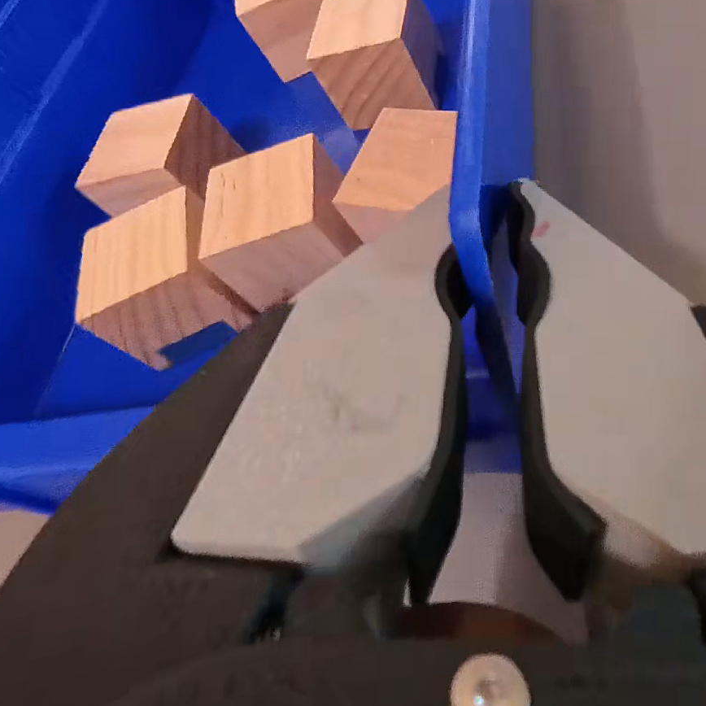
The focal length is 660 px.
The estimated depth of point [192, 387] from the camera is 89 millimetres.
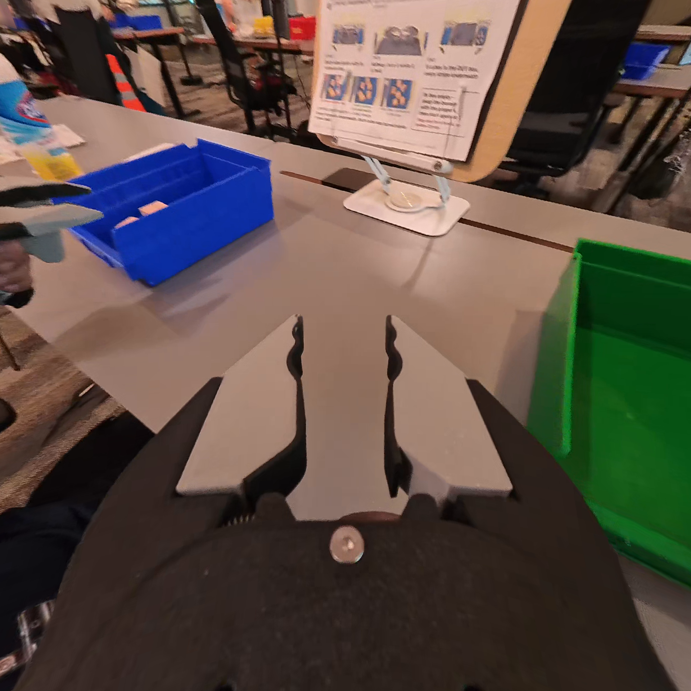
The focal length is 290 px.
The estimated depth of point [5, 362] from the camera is 1317 millimetres.
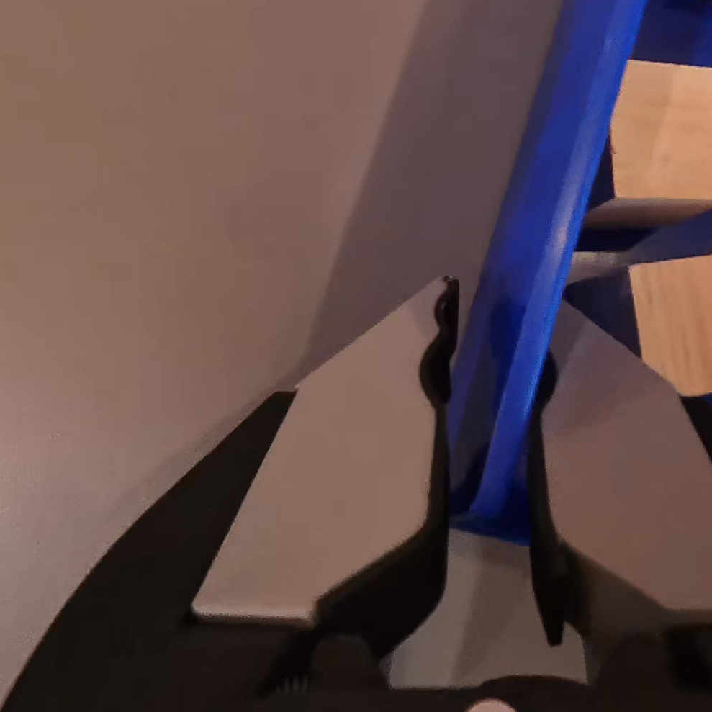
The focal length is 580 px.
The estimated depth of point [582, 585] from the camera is 66 millimetres.
